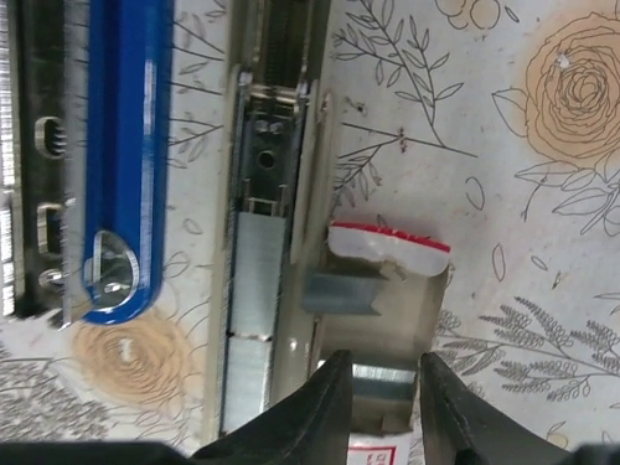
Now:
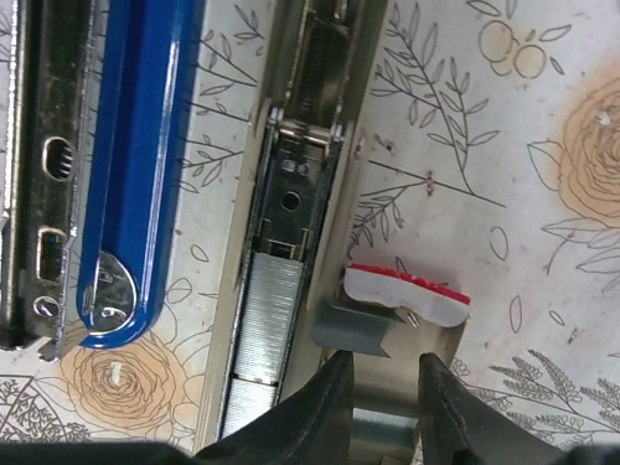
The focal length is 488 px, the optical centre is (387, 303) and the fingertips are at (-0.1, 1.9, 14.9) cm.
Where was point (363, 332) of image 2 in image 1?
[353, 296]
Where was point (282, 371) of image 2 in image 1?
[274, 325]
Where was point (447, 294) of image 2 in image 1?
[427, 244]
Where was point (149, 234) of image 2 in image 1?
[143, 211]
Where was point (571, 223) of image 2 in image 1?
[542, 168]
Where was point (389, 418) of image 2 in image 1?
[388, 374]
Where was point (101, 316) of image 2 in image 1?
[104, 292]
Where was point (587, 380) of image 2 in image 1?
[576, 323]
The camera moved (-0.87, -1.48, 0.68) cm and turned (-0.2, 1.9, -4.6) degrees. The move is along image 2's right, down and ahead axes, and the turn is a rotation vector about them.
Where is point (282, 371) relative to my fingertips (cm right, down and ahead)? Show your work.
In image 1: (274, 325)
Lens distortion: small
Corrected for the turn = (274, 325) rotated by (0.2, -1.9, 4.6) degrees = (255, 314)
Disparity in y = 314 - 371 = -57 px
Pixels from centre = 314 - 303 = 11 px
Depth = (focal length * move down - pixels from centre * move ahead) / disparity = (488 * (-1.48) - 11 * 0.68) / (-57) = (-722.24 - 7.48) / (-57) = -729.72 / (-57) = 12.8 cm
Right of the camera = (x - centre x) * depth / focal length = (282 - 387) * 12.8 / 488 = -2.8 cm
Down from the camera = (y - centre y) * depth / focal length = (371 - 303) * 12.8 / 488 = 1.8 cm
Offset = (right, down, depth) - fingertips = (-2.8, 1.8, 12.8) - (-0.1, 1.9, 14.9) = (-2.7, -0.1, -2.1) cm
Between the fingers? maybe
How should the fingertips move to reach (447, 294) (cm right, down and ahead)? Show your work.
In image 1: (427, 244)
Lens distortion: small
Corrected for the turn = (427, 244) rotated by (0.2, -1.9, 4.6) degrees = (415, 245)
Disparity in y = 245 - 294 = -49 px
Pixels from centre = 245 - 303 = -58 px
Depth = (focal length * move down - pixels from centre * move ahead) / disparity = (488 * (-1.48) - (-58) * 0.68) / (-49) = (-722.24 - (-39.44)) / (-49) = -682.8 / (-49) = 13.9 cm
Right of the camera = (x - centre x) * depth / focal length = (447 - 387) * 13.9 / 488 = 1.7 cm
Down from the camera = (y - centre y) * depth / focal length = (294 - 303) * 13.9 / 488 = -0.3 cm
Offset = (right, down, depth) - fingertips = (1.7, -0.3, 13.9) - (-0.1, 1.9, 14.9) = (1.8, -2.2, -1.0) cm
Between the fingers? no
